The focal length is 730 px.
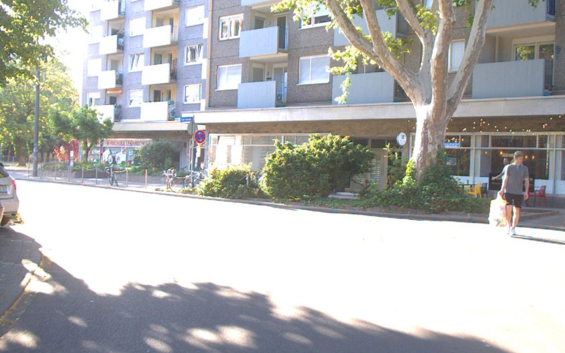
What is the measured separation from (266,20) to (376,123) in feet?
36.7

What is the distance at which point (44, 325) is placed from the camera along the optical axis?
681 cm

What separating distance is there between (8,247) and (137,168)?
3792cm

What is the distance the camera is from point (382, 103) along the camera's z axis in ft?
108

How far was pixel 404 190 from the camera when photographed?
77.3 ft

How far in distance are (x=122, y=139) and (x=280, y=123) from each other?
25027mm

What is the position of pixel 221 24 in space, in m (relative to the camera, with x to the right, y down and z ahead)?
(-3.65, -8.65, 43.53)

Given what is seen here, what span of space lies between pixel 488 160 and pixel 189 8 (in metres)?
30.3

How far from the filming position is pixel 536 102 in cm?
2763

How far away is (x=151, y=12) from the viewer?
57.9 meters

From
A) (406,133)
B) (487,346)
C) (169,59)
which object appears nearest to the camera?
(487,346)

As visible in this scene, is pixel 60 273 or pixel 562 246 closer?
pixel 60 273

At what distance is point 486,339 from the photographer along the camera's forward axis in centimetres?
686

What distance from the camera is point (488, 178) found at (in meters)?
30.7

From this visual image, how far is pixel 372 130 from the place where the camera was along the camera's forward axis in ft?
115

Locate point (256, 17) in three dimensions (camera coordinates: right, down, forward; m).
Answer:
(-1.48, -8.71, 41.89)

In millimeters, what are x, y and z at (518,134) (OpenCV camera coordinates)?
(9457, -1618, 29658)

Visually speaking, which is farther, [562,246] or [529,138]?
[529,138]

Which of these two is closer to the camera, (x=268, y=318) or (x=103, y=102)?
(x=268, y=318)

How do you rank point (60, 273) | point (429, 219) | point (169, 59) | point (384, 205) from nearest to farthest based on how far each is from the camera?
1. point (60, 273)
2. point (429, 219)
3. point (384, 205)
4. point (169, 59)

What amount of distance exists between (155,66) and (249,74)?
16842mm

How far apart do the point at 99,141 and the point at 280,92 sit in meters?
27.4

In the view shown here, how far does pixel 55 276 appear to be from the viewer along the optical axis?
951 cm
